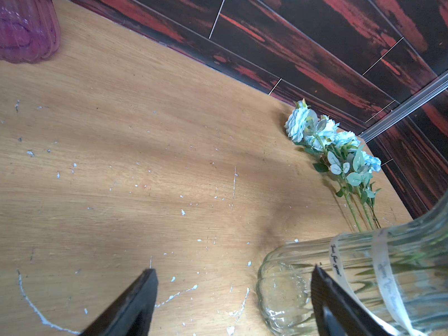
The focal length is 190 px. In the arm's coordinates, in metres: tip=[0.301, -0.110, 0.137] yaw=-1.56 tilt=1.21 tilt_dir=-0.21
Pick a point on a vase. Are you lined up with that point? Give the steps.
Vase: pixel (436, 252)
Spot straight below the gripper: (165, 304)
Error right in the picture ≈ 0.122 m
Error up in the picture ≈ 0.016 m
Picture right, in the arm's axes = (cos(yaw), sin(yaw)) = (cos(-1.56), sin(-1.56)) = (0.011, -1.000)
Picture up, in the arm's axes = (-sin(yaw), cos(yaw)) = (1.000, 0.011)
Move = error right × picture right + error up × picture up = 0.122 × (0.011, -1.000) + 0.016 × (1.000, 0.011) = (0.017, -0.122) m
Target = tip + move = (0.301, -0.110) + (0.017, -0.122) = (0.318, -0.232) m
Distance to move = √(0.017² + (-0.122)²) = 0.123 m
Lined up (within 0.02 m)? 0.123 ≥ 0.02, so no
